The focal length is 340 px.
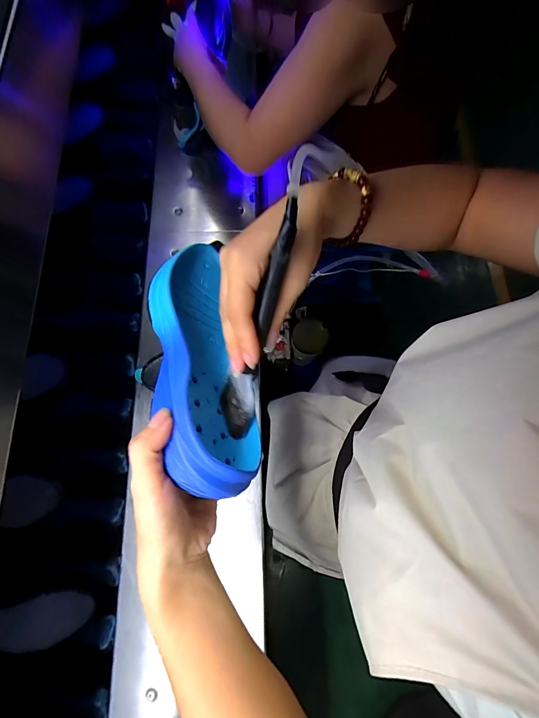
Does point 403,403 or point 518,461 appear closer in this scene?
point 518,461

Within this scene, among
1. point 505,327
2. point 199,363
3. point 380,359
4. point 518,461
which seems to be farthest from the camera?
point 380,359

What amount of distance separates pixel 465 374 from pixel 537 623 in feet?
0.397

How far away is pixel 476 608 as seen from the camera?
0.512ft

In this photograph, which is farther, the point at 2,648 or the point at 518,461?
the point at 2,648

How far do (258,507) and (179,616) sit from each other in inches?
15.69

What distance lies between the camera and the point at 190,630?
22.5cm

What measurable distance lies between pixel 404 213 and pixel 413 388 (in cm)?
15.3

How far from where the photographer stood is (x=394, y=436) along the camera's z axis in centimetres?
26.6

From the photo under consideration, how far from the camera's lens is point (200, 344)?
1.034ft

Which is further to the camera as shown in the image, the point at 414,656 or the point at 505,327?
the point at 505,327

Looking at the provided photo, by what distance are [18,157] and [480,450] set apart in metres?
0.860

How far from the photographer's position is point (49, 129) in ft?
2.153

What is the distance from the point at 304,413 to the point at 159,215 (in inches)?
24.78

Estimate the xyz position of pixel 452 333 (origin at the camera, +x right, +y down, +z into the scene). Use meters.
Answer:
(0.135, -0.019, 0.253)

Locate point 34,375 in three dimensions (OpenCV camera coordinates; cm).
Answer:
(-41.9, 2.9, 61.0)

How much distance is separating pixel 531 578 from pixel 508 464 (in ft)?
0.147

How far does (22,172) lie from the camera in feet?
2.153

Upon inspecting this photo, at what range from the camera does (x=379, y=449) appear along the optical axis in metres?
0.262

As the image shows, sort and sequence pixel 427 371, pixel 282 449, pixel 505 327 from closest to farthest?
pixel 505 327 → pixel 427 371 → pixel 282 449

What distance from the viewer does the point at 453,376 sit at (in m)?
0.217

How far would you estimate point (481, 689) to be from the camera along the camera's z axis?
0.148 meters

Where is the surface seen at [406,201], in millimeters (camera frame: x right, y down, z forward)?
(114, -131, 286)
